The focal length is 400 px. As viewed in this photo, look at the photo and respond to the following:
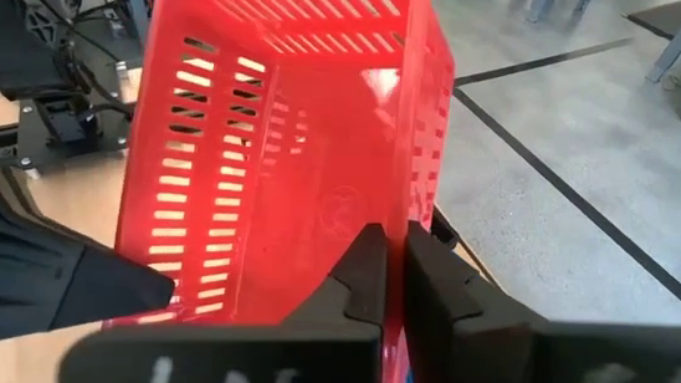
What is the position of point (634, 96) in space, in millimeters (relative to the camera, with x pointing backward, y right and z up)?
(-2134, 1641, 530)

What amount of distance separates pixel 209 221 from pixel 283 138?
0.180ft

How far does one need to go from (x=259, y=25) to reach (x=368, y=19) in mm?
54

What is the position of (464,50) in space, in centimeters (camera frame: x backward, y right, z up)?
(-236.5, 75.4, 85.9)

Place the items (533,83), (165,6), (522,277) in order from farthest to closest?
(533,83) > (522,277) > (165,6)

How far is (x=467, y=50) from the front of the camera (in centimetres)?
236.7

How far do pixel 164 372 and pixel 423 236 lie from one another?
0.07m

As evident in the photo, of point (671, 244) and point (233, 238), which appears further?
point (671, 244)

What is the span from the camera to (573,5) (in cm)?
289.3

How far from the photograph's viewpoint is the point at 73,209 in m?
0.47

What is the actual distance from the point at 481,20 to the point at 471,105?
1.05m

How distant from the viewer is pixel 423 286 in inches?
2.99

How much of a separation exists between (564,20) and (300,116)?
3205mm

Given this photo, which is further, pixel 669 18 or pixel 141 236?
pixel 669 18

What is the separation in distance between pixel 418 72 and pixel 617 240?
170.8 cm

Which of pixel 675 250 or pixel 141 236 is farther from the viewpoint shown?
pixel 675 250

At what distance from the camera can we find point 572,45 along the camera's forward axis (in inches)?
97.99

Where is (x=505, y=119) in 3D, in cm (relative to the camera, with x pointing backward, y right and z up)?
(-190.1, 80.4, 34.9)

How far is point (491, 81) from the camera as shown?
6.999ft

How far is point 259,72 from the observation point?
0.657 ft

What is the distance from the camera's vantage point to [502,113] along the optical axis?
1.94m

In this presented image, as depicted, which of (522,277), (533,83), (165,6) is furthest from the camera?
(533,83)

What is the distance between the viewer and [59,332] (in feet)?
1.23
